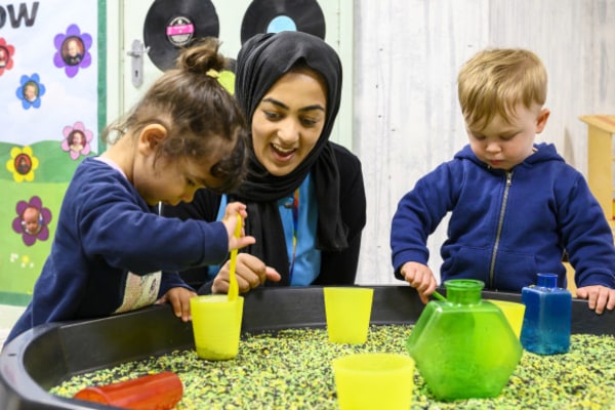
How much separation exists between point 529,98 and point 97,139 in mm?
2272

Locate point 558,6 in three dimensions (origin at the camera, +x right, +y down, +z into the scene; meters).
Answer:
(1.07, -0.85, 2.89)

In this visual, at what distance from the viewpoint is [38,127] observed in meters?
3.29

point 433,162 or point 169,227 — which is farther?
point 433,162

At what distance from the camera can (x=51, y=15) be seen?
321 centimetres

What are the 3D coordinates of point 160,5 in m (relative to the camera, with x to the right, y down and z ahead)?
(-0.64, -0.87, 2.94)

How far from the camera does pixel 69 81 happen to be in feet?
10.4

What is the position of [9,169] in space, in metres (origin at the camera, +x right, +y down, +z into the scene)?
(-1.48, -0.18, 3.35)

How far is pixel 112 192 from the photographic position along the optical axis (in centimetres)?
86

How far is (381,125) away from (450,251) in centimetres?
129

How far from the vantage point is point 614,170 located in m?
3.41

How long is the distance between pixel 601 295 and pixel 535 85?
1.41 ft

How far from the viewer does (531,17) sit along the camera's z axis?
2.66m

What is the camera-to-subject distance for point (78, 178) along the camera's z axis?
3.01 feet

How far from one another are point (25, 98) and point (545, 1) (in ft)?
8.05

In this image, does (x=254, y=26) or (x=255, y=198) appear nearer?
(x=255, y=198)

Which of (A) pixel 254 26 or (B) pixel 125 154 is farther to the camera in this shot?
(A) pixel 254 26

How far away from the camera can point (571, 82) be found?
3.07 metres

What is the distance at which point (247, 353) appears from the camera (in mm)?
933

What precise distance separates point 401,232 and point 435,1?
1456 millimetres

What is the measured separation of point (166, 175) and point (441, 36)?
177cm

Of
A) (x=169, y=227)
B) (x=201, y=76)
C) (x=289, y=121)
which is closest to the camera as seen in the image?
(x=169, y=227)

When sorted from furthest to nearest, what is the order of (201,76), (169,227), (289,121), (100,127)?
(100,127)
(289,121)
(201,76)
(169,227)
